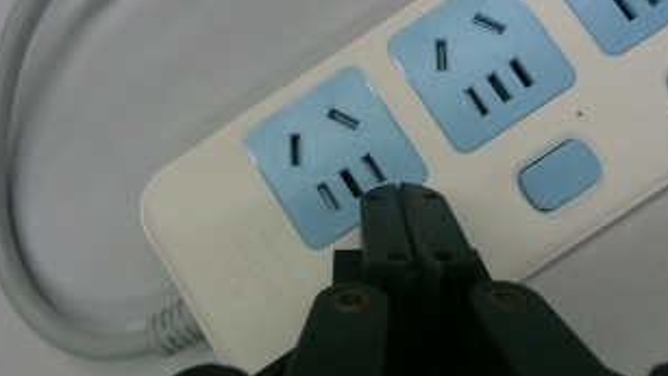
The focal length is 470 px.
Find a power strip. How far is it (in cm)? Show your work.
Position in the image: (612, 46)
Opposite edges: (410, 7), (565, 248)
Size in pixels = √((565 − 410)² + (248 − 7)²) = 287 px
True size ≈ 6.9 cm
Distance from the camera = focal length × true size / size in pixels = 470 × 6.9 / 287 = 11.3 cm
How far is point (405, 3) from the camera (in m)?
0.147
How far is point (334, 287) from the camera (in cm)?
7.4
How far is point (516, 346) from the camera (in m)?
0.061
